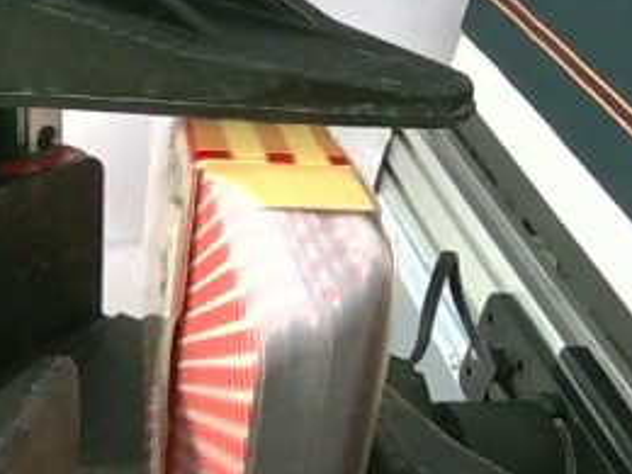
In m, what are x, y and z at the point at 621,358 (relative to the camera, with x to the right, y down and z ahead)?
(0.139, 0.056, 0.455)

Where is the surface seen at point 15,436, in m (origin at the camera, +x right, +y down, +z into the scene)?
(-0.034, 0.022, 0.104)

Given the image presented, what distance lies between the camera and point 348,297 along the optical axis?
0.310ft

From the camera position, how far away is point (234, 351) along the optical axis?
102 millimetres

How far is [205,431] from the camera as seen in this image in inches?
4.59

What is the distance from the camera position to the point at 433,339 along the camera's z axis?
624 mm

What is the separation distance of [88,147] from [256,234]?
564 mm

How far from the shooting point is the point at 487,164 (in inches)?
22.65

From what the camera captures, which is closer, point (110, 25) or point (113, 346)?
point (110, 25)

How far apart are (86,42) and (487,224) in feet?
1.506

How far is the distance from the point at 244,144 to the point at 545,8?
0.423 m

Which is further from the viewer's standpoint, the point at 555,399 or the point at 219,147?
the point at 555,399

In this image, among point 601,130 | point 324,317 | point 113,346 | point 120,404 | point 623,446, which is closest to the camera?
point 324,317

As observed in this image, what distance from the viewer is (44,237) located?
0.194 m

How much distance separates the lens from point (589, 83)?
48.1cm

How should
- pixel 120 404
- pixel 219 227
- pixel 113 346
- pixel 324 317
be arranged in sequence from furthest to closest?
pixel 113 346
pixel 120 404
pixel 219 227
pixel 324 317

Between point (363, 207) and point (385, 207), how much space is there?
595 millimetres

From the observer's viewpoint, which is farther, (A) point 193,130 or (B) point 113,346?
(B) point 113,346

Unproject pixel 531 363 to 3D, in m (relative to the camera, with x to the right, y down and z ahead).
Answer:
(0.110, 0.066, 0.507)

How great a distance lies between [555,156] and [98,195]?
0.347 meters

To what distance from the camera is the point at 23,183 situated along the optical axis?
0.185 metres

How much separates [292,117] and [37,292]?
0.083 m

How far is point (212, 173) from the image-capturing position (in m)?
0.120
